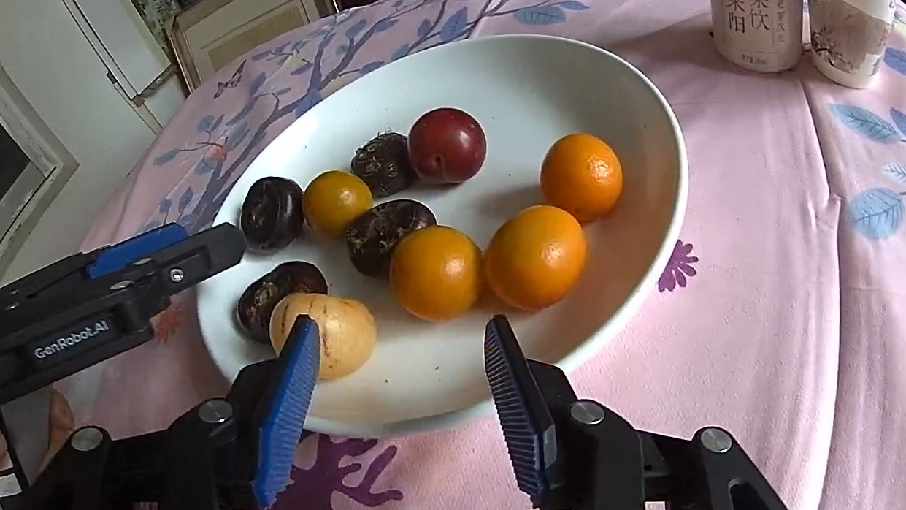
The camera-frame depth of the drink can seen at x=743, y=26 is 18.9 centimeters.
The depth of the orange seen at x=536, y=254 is 15.1 centimeters.
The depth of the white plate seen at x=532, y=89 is 26.0 centimeters.
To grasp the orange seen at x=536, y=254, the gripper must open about 4.0 centimeters.
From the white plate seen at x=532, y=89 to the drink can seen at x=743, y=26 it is 14.2 centimeters.
